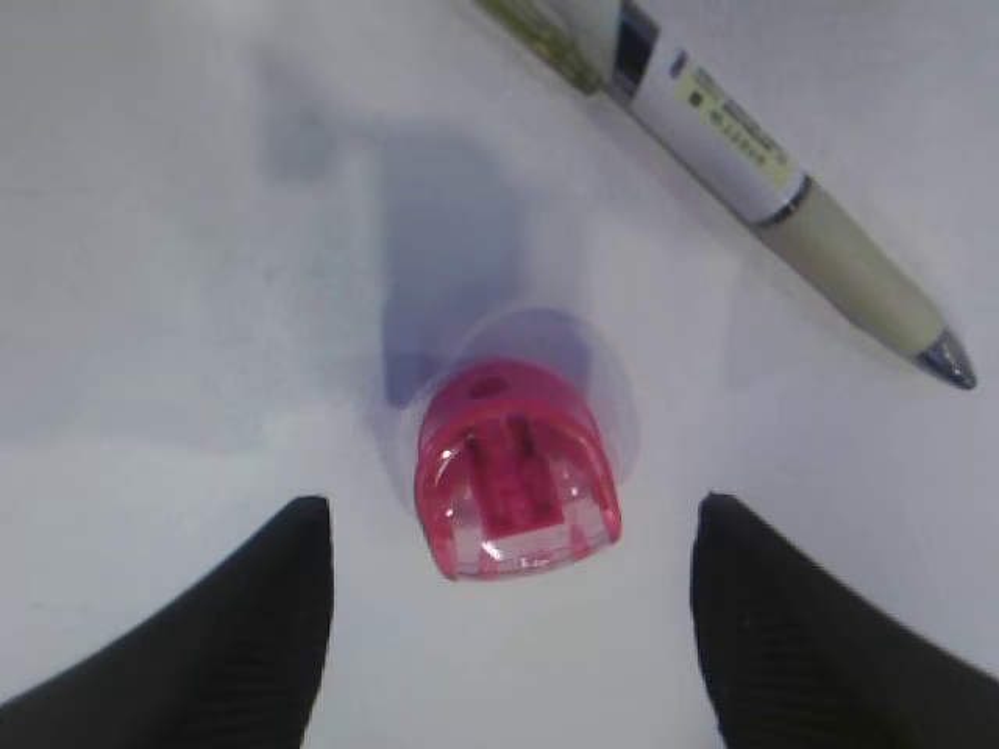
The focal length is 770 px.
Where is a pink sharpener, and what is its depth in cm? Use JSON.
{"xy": [517, 470], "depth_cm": 13.7}
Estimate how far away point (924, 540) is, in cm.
16.7
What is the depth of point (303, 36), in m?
0.12
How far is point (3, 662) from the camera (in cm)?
17.0
